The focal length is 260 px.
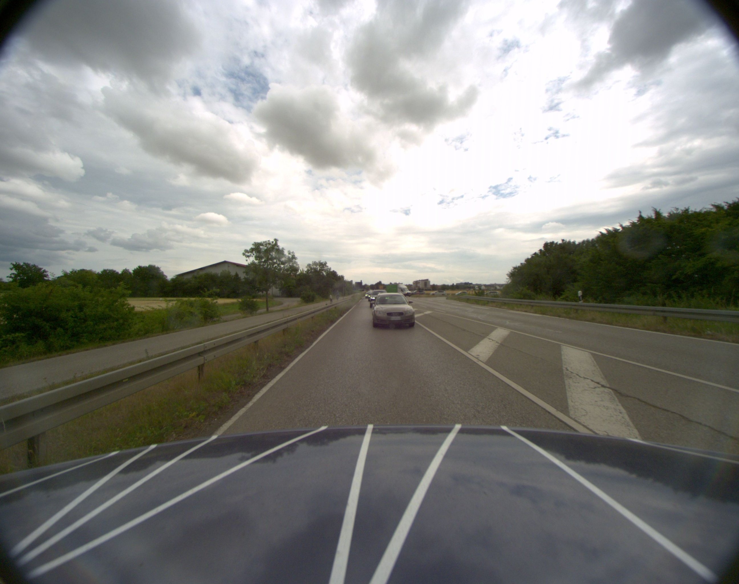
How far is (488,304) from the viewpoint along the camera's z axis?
23231mm

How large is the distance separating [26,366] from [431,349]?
33.9 ft

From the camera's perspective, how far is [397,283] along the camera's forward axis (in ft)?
220

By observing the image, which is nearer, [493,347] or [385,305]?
[493,347]

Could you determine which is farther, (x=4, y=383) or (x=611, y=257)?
(x=611, y=257)

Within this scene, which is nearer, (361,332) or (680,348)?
(680,348)

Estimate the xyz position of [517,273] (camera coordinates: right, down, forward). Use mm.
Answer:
(16965, -2459, 29937)

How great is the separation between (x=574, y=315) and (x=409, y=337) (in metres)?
9.32

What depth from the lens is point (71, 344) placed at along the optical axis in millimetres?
8144

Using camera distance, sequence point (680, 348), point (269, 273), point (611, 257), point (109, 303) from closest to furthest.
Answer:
1. point (680, 348)
2. point (109, 303)
3. point (611, 257)
4. point (269, 273)

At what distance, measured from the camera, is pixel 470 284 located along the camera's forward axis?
5581 centimetres

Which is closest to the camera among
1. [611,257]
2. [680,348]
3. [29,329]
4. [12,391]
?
[12,391]

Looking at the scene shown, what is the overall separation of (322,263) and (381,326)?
1930 inches

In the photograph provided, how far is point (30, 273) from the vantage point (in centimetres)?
5753

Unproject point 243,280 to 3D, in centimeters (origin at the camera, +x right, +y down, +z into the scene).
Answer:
(-2874, -329, 5849)

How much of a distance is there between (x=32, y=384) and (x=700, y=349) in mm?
15003

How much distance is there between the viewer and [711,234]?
13.4m

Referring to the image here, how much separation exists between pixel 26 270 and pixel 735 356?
101092 millimetres

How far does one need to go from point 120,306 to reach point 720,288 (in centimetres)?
2821

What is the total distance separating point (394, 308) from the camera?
10942 millimetres

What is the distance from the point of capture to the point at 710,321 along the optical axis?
750cm

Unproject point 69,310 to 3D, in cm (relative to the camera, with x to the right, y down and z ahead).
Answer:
(-943, 49, 812)

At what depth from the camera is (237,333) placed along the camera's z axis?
36.4 ft
